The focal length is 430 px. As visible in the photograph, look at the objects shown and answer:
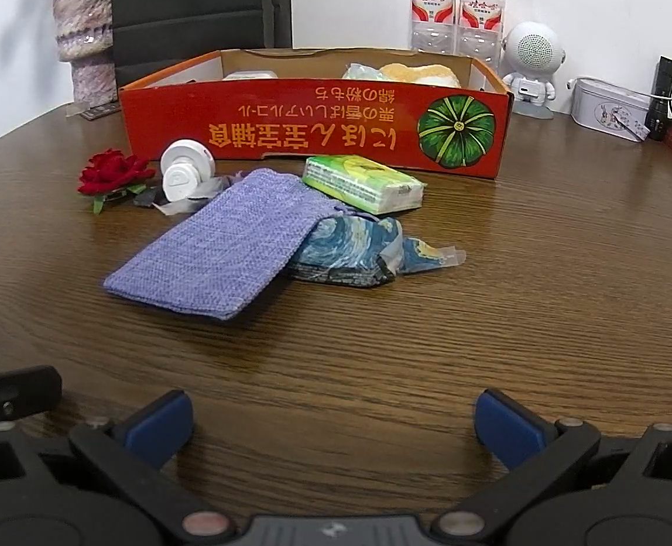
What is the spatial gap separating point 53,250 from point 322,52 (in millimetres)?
391

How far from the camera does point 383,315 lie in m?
0.20

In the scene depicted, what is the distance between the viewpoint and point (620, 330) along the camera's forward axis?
18.7cm

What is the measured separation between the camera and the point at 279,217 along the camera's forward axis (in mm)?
241

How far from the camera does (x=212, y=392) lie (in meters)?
0.16

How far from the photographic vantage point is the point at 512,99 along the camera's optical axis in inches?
11.28

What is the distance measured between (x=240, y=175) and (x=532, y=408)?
252 mm

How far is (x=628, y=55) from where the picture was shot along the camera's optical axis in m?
0.48

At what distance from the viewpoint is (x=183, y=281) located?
0.651 feet

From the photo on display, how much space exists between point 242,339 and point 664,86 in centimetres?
68.1

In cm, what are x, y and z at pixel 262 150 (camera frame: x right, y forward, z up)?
(-6.0, 34.5, 10.1)

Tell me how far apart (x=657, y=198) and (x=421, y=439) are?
13.99 inches

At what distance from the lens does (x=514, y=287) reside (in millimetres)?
215

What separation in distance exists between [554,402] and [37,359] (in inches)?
9.15

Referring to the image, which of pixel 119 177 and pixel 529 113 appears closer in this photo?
pixel 119 177

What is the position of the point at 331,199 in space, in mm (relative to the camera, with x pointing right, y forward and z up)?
(-3, 267, 45)

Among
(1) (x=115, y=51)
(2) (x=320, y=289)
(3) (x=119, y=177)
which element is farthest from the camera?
(1) (x=115, y=51)

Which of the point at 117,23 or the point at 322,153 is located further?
the point at 117,23

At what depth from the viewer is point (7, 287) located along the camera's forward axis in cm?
21.7

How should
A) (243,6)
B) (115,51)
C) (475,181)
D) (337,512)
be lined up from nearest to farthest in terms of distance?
(337,512)
(475,181)
(243,6)
(115,51)

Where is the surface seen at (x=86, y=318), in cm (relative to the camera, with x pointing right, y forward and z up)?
(-12.7, 19.5, -2.2)

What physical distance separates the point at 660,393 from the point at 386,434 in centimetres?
13.0

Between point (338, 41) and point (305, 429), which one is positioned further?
point (338, 41)
